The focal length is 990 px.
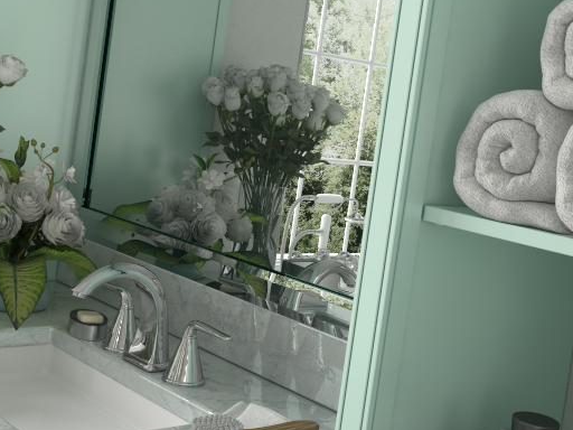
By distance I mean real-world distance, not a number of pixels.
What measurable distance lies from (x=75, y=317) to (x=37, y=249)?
22 centimetres

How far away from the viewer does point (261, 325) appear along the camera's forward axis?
6.56 ft

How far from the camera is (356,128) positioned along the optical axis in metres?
1.84

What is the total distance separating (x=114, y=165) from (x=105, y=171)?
43mm

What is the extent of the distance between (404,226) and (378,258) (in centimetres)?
5

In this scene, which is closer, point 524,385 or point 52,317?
point 524,385

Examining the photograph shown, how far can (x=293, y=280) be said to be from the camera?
1.93m

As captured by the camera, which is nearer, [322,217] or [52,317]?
[322,217]

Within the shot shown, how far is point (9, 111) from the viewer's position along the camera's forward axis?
95.6 inches

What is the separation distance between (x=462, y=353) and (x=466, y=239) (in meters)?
0.15

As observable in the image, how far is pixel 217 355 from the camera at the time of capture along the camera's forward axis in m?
2.10

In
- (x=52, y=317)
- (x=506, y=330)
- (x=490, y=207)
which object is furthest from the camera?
(x=52, y=317)

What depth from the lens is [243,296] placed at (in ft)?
6.71

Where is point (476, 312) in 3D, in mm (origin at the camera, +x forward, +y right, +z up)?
(1322, 251, -129)

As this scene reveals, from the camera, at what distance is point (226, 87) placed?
2.12 m

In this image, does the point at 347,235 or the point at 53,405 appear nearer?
the point at 347,235

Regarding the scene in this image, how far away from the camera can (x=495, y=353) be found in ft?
4.49

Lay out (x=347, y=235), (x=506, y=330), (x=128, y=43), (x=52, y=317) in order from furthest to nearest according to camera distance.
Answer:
(x=128, y=43) > (x=52, y=317) > (x=347, y=235) > (x=506, y=330)

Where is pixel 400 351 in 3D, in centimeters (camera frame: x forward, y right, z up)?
(123, 14, -17)

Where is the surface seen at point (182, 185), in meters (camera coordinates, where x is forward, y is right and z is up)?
(2.23, -0.23, 0.07)

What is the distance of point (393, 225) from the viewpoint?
46.7 inches

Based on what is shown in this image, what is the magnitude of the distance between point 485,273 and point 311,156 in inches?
26.3

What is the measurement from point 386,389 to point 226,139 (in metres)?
1.00
